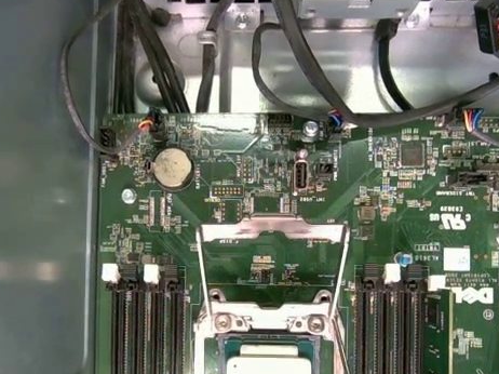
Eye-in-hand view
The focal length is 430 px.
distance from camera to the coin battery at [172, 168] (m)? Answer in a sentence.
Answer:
The camera sees the coin battery at [172, 168] at a depth of 0.218 m.
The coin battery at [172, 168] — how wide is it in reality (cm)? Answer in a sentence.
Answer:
The breadth of the coin battery at [172, 168] is about 2.0 cm.
